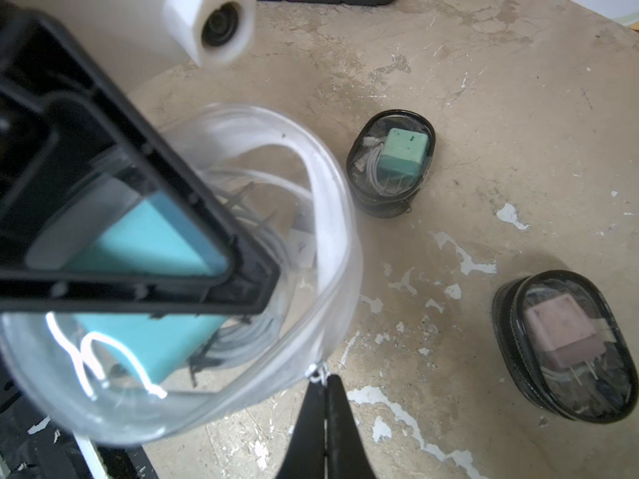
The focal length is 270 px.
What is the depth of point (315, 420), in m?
0.07
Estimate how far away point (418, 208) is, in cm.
28.2
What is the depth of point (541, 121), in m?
0.31
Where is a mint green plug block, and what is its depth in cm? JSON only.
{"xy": [401, 158], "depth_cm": 26.7}
